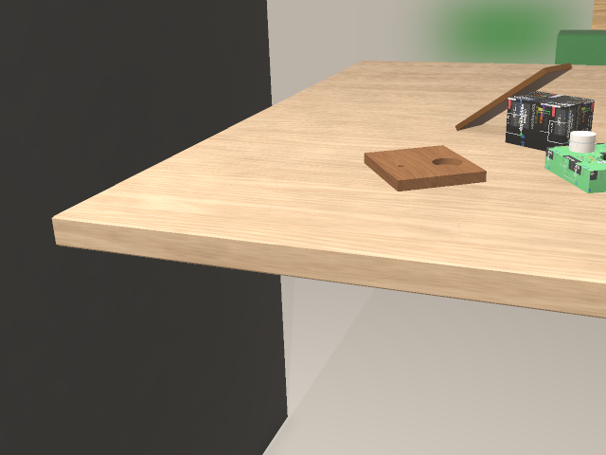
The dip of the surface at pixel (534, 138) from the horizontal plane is 90°.
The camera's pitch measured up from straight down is 69°.
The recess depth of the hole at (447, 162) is 7 millimeters.
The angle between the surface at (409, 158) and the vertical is 90°.
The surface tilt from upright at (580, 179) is 0°.
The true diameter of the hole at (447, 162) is 31 millimeters.
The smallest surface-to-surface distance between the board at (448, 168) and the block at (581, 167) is 76 millimeters.
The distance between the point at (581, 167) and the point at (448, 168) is 125 millimeters.
